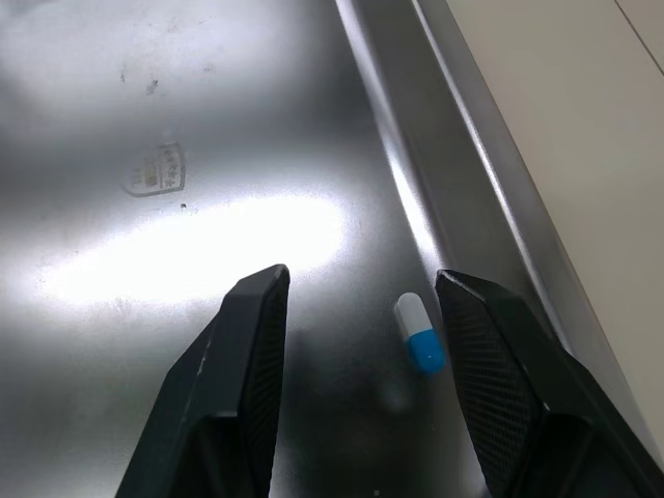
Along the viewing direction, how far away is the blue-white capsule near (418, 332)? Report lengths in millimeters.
119 millimetres
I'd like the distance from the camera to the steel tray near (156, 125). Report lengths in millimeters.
149 millimetres
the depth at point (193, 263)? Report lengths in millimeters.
128 millimetres
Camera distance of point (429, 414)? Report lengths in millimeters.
111 millimetres
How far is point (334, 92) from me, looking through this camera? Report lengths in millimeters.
154 millimetres
